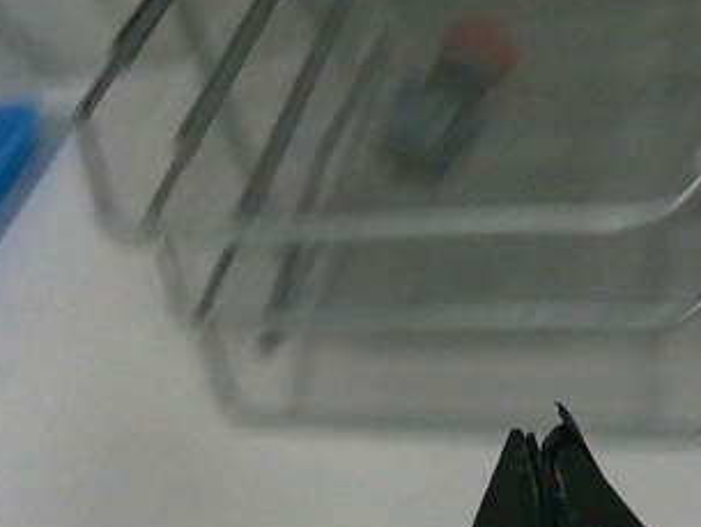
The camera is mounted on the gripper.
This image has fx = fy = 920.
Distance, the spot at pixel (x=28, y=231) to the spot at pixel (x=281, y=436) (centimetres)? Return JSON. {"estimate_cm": 28.2}
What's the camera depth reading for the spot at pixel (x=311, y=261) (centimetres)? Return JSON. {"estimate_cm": 53.3}
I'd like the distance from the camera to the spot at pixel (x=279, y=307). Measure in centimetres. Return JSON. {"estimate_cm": 51.7}
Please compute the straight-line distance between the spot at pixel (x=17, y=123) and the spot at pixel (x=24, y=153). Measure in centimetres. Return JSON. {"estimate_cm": 6.2}
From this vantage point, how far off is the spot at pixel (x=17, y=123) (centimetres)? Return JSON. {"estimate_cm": 76.6}
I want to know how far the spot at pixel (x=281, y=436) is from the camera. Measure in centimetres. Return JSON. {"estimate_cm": 46.8}
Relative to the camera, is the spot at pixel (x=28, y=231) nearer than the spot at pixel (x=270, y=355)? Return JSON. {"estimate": false}
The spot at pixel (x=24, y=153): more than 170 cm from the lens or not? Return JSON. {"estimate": false}
